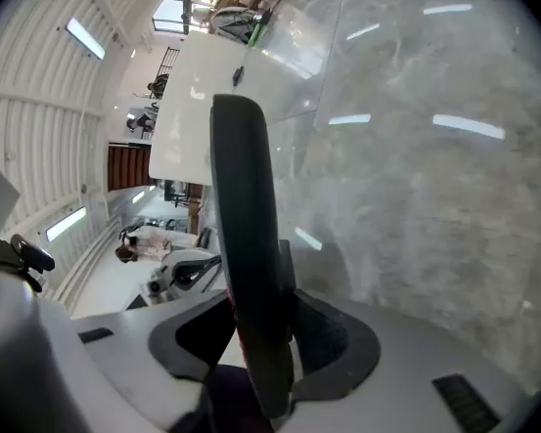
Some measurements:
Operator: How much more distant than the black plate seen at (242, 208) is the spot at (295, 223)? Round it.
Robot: 12 centimeters
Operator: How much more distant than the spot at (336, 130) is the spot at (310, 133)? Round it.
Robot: 4 centimeters
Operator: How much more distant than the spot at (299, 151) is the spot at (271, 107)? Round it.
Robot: 10 centimeters
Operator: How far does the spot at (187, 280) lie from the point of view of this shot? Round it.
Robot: 23 centimeters
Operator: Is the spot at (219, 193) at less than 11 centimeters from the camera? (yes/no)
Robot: yes
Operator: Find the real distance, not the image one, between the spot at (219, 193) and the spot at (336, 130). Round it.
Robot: 16 centimeters
